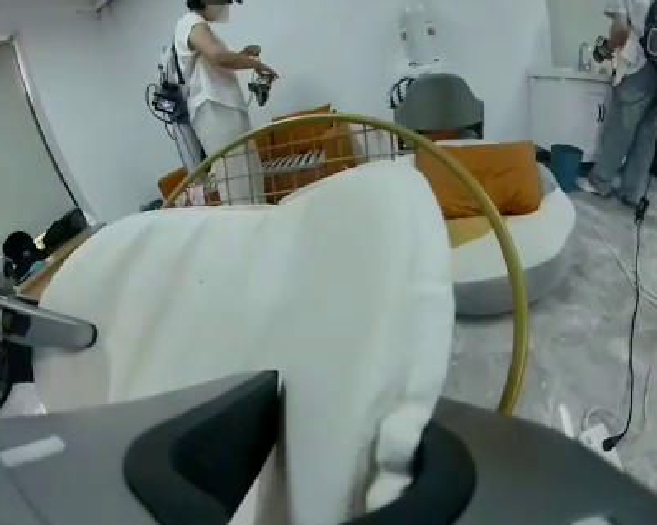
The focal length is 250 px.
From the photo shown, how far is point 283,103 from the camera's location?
1929mm

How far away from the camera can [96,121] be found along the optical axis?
5.614 ft

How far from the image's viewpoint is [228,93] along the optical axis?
3.608 ft

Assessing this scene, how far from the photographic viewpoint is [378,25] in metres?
1.436

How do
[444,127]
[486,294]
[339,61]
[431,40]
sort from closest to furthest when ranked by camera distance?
1. [486,294]
2. [444,127]
3. [431,40]
4. [339,61]

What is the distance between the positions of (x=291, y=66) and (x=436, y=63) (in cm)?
114.0

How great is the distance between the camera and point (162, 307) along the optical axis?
0.190 metres

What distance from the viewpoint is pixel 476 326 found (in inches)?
31.90

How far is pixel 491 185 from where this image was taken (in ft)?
3.049

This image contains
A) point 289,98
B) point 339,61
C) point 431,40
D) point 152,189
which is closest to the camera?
point 431,40

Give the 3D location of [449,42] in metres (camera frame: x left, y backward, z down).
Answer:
(-0.949, -1.412, -1.631)

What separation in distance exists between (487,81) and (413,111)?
3.747 ft

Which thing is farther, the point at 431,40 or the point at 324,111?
the point at 324,111

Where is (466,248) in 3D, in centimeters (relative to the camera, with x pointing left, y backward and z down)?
(-48.5, -83.0, -4.7)

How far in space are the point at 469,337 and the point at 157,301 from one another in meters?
0.896

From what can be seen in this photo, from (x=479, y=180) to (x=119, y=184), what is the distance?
10.214 ft

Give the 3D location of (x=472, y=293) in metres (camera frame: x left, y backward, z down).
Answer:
(-0.469, -0.761, 0.101)

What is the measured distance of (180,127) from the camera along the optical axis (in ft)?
3.833

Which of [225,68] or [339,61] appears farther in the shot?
[339,61]

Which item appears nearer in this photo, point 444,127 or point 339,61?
point 444,127

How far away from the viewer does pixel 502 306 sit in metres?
0.767

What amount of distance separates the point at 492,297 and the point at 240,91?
5.012ft

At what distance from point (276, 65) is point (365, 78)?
75.5 cm
